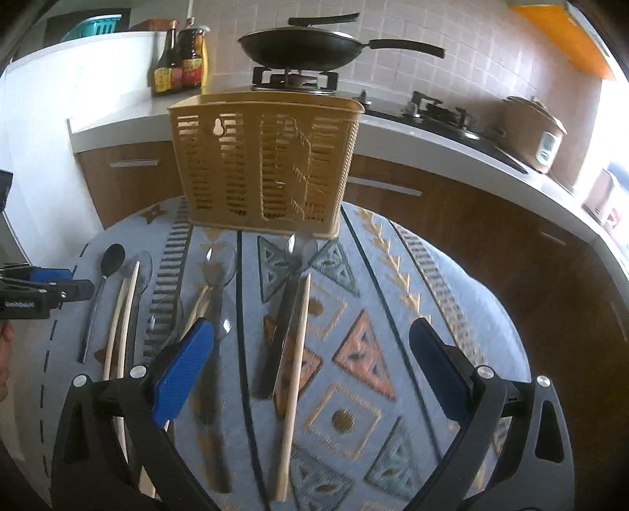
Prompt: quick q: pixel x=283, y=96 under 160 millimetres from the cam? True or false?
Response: false

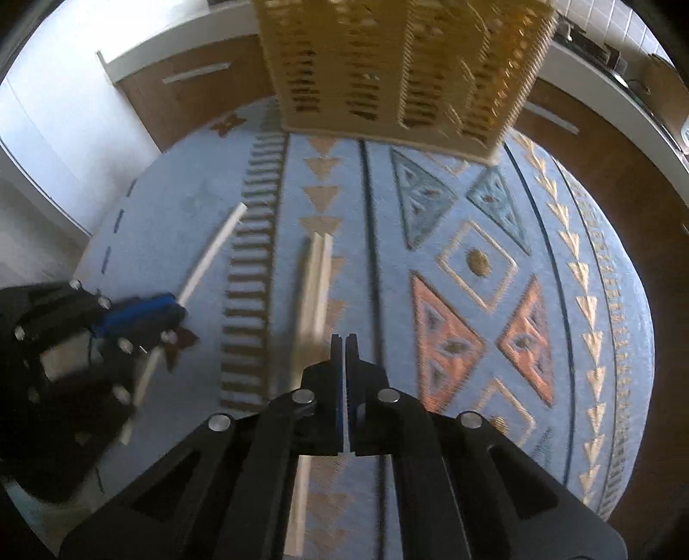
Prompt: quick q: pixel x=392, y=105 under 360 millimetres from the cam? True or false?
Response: true

